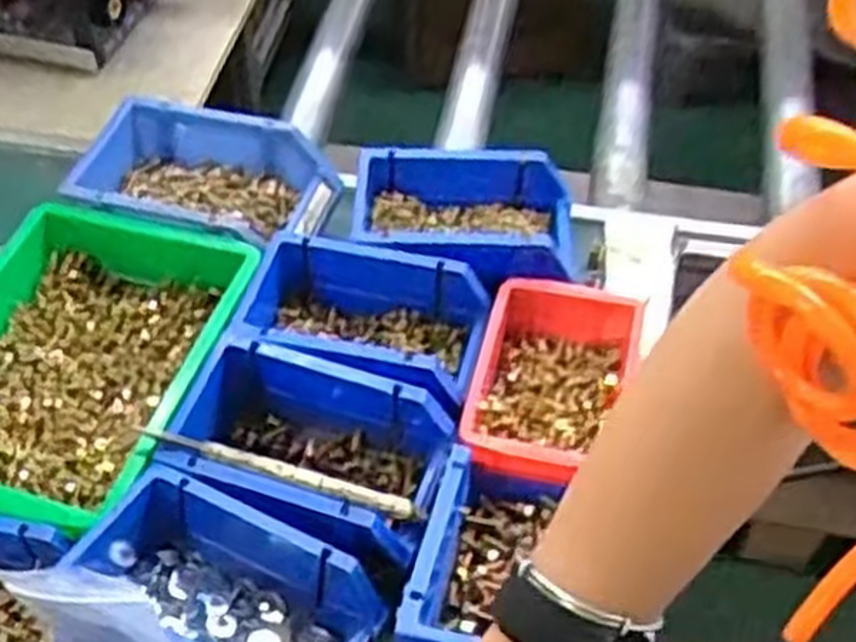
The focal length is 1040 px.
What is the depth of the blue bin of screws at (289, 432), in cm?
64.2
